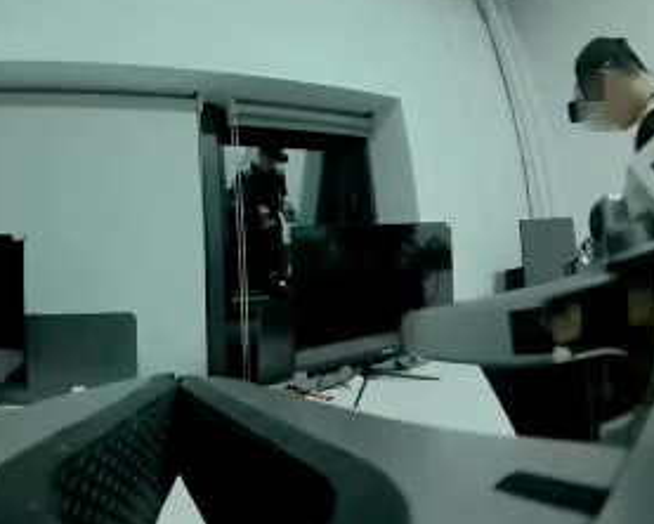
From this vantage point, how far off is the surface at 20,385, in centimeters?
59.9 centimeters
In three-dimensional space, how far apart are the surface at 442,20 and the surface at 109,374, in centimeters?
232.1 centimeters
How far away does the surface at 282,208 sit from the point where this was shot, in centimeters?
150.2 centimeters
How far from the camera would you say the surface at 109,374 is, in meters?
0.810 meters
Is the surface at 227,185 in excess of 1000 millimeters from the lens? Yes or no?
yes
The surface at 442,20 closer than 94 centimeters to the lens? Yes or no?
no
